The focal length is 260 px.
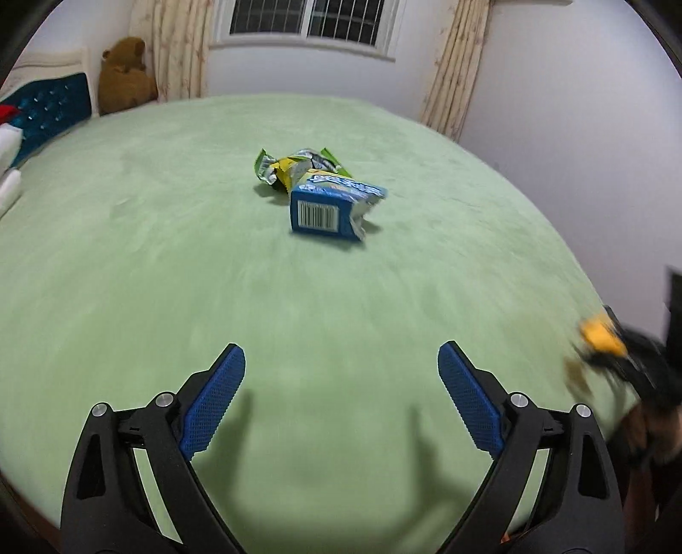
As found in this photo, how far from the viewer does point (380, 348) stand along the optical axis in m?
0.174

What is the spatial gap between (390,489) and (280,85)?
2264mm

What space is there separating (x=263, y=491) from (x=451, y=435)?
0.113 meters

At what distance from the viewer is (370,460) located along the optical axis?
119 millimetres

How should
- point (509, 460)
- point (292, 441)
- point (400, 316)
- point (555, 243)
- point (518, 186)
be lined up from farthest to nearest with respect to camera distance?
point (518, 186)
point (555, 243)
point (400, 316)
point (292, 441)
point (509, 460)

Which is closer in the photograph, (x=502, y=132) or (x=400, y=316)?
(x=400, y=316)

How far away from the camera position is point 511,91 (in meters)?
1.330

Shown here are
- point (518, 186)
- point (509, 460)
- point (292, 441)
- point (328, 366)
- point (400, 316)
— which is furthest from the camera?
point (518, 186)

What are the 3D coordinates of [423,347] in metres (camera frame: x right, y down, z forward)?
(0.056, 0.050, 0.180)

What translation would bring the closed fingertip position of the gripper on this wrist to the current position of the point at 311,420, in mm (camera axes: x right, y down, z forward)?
(-19, 45, 1)

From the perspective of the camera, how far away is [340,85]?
5.591 ft

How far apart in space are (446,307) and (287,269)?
13.9 cm

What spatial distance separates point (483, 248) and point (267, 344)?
271mm

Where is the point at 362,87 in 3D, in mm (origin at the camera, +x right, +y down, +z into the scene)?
(144, -1546, 1742)

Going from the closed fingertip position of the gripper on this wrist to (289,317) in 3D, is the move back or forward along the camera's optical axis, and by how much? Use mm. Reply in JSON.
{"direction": "forward", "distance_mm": 52}

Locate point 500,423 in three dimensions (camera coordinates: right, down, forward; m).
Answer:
(0.048, 0.045, 0.063)

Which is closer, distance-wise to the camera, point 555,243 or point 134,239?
point 134,239

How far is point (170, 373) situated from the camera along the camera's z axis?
13.3 centimetres

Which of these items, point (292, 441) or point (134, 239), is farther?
point (134, 239)

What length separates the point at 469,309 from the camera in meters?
0.216

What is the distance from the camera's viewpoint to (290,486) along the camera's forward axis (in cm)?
10.2

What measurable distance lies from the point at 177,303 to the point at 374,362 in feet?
0.496

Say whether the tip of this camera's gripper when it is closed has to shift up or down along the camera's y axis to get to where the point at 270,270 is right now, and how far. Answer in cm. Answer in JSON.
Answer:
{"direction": "up", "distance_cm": 4.1}

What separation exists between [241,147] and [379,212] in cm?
32.2

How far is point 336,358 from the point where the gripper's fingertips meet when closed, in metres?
0.038

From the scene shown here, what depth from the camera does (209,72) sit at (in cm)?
136.7

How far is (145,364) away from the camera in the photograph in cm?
13.1
